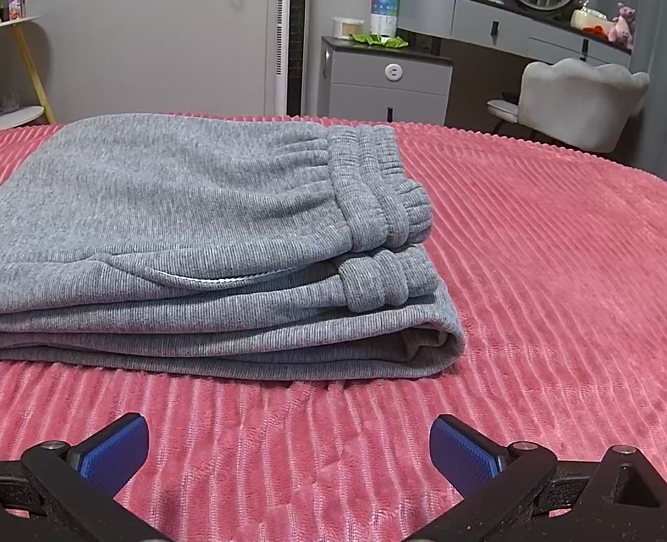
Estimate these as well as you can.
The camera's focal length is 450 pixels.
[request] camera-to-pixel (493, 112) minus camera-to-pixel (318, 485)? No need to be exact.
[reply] 52 inches.
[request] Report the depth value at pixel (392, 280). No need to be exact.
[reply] 9 inches.
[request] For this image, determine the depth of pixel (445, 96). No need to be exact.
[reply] 57 inches.
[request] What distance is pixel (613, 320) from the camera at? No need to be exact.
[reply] 12 inches.
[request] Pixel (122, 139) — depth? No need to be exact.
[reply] 13 inches.
